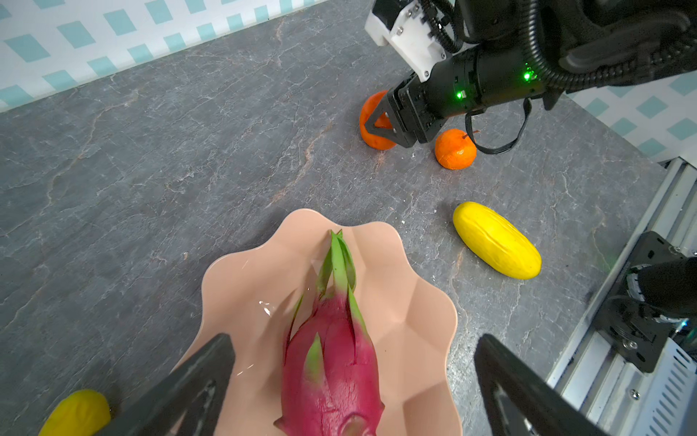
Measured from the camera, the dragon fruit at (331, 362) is 190 mm away.
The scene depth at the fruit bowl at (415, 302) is 260 mm.
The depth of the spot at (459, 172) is 391 mm.
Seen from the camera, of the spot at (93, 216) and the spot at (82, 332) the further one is the spot at (93, 216).
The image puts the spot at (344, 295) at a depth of 237 mm.
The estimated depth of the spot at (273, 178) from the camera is 349 mm.
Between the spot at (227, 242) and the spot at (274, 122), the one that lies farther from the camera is the spot at (274, 122).
